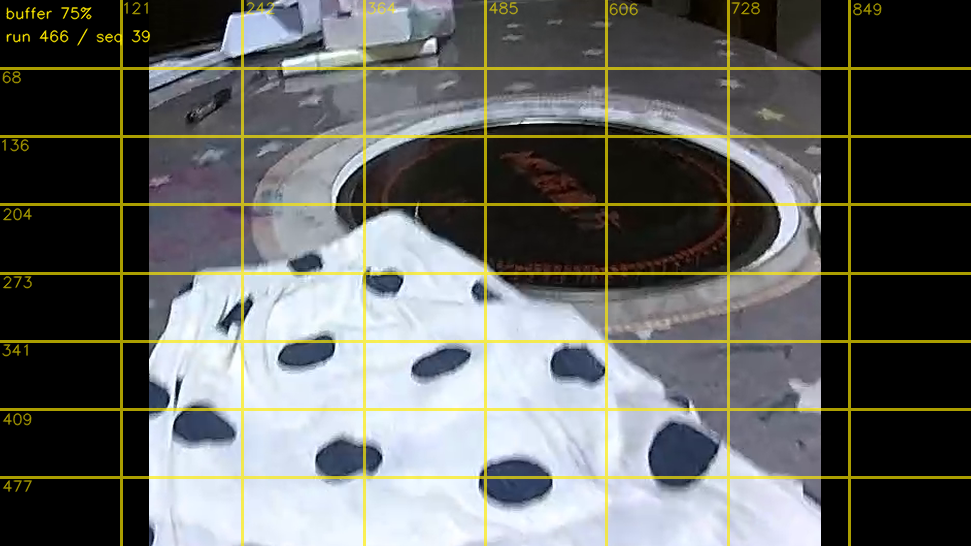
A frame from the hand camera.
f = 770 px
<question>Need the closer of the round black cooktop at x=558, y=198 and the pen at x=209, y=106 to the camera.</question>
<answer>It looks like the round black cooktop is nearer.</answer>
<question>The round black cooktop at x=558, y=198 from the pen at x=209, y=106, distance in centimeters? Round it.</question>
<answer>I get 32 cm.</answer>
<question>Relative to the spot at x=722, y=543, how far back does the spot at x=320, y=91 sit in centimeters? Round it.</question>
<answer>Close to 43 cm.</answer>
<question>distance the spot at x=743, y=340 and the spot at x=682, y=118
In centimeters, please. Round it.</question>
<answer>About 27 cm.</answer>
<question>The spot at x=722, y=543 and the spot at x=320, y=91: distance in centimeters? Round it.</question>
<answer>approx 51 cm</answer>
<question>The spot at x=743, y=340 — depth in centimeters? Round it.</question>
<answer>It's about 28 cm away.</answer>
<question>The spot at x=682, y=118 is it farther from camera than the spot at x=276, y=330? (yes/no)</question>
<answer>Yes.</answer>
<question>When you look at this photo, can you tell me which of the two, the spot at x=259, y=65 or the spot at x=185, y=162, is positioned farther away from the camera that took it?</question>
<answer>The spot at x=259, y=65 is farther.</answer>
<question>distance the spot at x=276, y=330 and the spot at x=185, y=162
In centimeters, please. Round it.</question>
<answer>Around 26 cm, point to point.</answer>
